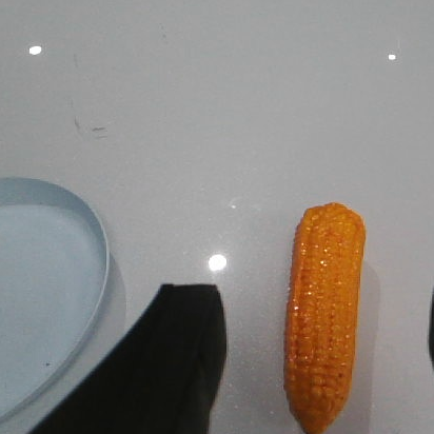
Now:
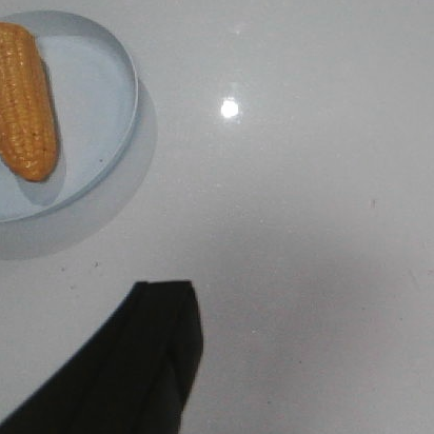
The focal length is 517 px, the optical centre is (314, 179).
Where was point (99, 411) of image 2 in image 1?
on the gripper
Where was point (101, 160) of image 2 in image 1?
[48, 363]
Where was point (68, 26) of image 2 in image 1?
[41, 195]
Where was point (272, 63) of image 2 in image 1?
[270, 243]
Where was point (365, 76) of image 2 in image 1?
[378, 261]
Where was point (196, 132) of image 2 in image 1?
hidden
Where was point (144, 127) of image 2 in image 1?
[109, 320]
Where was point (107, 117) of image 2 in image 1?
[66, 305]
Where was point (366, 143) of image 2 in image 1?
[382, 348]
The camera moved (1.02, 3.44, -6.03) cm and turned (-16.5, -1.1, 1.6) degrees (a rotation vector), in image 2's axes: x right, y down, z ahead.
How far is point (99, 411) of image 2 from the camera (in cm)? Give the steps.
Match in image 1: it moves with the camera, so can't triangulate
Depth ≈ 7.5 cm
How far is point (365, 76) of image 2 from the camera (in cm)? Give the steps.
Match in image 1: (378, 261)
Lens distortion: small
With the camera's turn undone = (378, 261) rotated by (16.5, 1.1, -1.6) degrees = (388, 109)
Parallax in y = 109 − 76 = 33 px
Pixels from centre = 109 − 179 = -70 px
Depth = (focal length × move down − pixels from centre × move ahead) ÷ parallax = (517 × 3.44 − (-70) × (-6.03)) ÷ 33 = (1778.48 − 422.1) ÷ 33 = 1356.38 ÷ 33 = 41.1 cm
